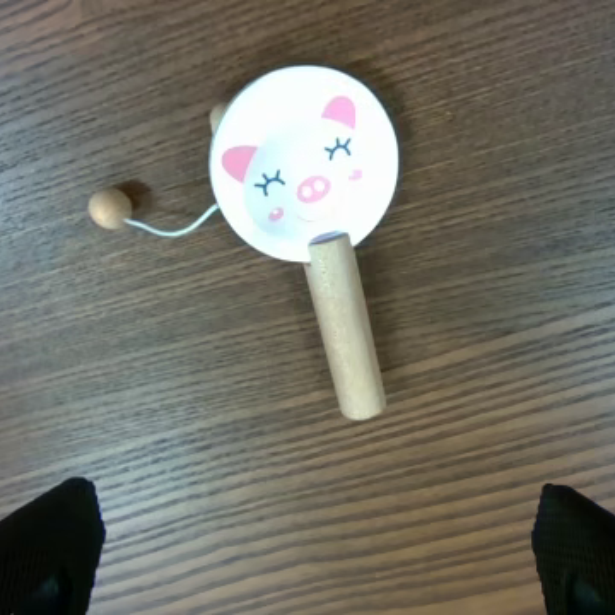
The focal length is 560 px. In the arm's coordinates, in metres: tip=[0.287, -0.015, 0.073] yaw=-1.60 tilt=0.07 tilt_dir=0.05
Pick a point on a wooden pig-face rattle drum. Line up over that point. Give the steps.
Wooden pig-face rattle drum: at (304, 144)
Going straight down, the gripper lands at: (318, 337)
Gap right in the picture ≈ -0.004 m
Gap up in the picture ≈ 0.054 m
Picture right, in the arm's axes = (cos(yaw), sin(yaw)) = (cos(-1.60), sin(-1.60)) = (-0.029, -1.000)
Picture up, in the arm's axes = (-sin(yaw), cos(yaw)) = (1.000, -0.029)
Move = gap right · picture right + gap up · picture up = -0.004 · (-0.029, -1.000) + 0.054 · (1.000, -0.029) = (0.054, 0.002) m
Goal = tip + move = (0.287, -0.015) + (0.054, 0.002) = (0.341, -0.013) m
Length of the move = √(0.054² + 0.002²) = 0.054 m
Lined up to begin with (within 0.02 m)? 0.054 ≥ 0.02, so no
